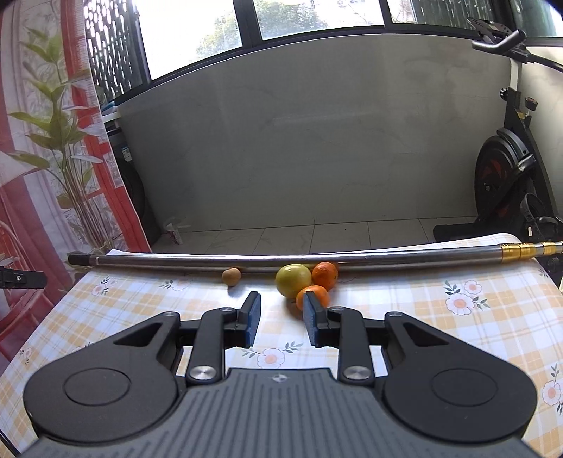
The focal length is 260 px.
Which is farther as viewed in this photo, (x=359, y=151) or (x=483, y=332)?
(x=359, y=151)

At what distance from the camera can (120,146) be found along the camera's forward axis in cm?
137.5

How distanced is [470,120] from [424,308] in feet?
3.949

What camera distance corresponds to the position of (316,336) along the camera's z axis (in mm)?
101

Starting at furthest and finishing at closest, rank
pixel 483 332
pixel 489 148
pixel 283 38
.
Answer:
pixel 283 38, pixel 489 148, pixel 483 332

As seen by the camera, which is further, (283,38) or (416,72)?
(283,38)

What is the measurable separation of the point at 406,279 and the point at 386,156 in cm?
102.3

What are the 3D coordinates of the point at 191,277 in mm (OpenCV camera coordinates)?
(-153, 76, 432)

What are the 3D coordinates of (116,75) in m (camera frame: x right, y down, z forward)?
(-1.186, -1.145, 1.377)

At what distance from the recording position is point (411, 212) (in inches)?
51.00

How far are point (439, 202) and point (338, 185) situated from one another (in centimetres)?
57.2

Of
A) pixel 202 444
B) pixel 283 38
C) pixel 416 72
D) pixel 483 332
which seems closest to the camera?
pixel 202 444

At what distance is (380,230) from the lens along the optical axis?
1.299 meters

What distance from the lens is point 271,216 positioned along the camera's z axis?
1.515 meters

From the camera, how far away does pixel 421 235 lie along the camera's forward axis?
1185 mm

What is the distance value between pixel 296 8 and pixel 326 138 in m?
0.753

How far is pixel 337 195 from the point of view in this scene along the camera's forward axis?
1357 millimetres

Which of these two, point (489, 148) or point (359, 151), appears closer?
point (489, 148)

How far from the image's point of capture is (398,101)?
102.5 centimetres

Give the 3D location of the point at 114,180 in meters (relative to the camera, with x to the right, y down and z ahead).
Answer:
(-0.646, -0.204, 0.864)

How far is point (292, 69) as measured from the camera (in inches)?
41.79

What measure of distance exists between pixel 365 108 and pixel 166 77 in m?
1.176

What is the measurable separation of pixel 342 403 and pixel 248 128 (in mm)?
1360
